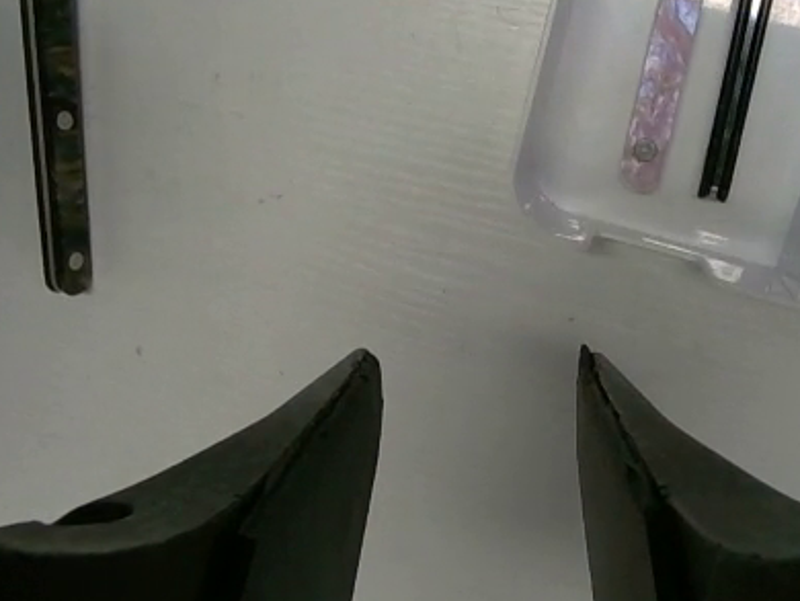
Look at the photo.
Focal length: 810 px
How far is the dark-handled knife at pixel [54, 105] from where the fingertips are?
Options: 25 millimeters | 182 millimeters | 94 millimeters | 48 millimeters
182 millimeters
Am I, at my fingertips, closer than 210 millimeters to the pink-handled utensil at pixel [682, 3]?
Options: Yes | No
Yes
